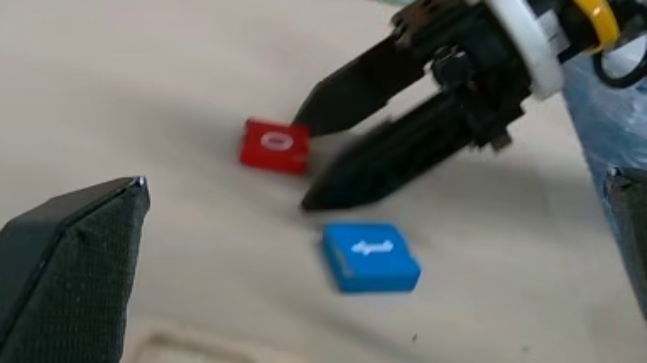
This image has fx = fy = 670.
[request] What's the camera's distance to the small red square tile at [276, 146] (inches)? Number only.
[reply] 12.0
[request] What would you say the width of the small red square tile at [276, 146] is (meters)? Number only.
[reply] 0.030
